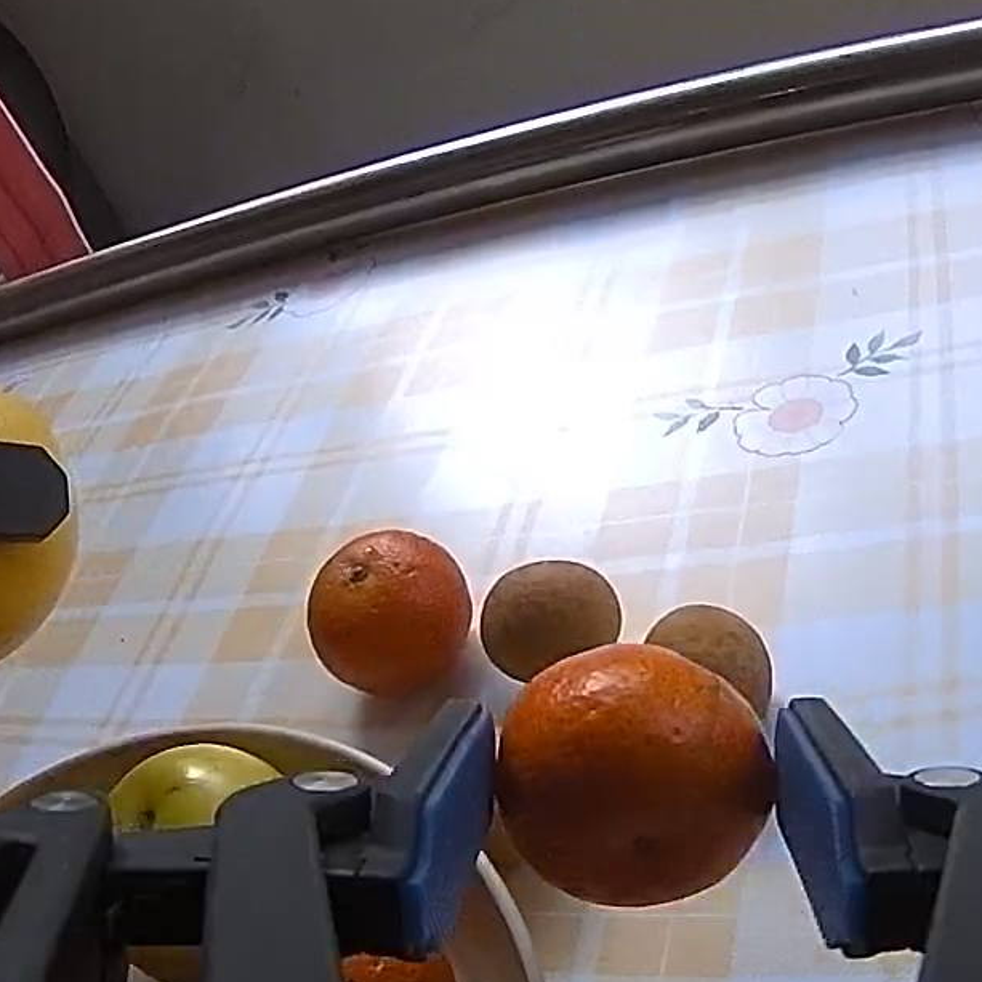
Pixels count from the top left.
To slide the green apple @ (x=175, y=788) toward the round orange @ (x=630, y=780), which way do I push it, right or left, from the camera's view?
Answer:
Right
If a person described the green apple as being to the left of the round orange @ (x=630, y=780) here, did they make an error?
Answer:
No
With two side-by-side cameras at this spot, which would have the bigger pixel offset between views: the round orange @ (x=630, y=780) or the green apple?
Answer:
The round orange
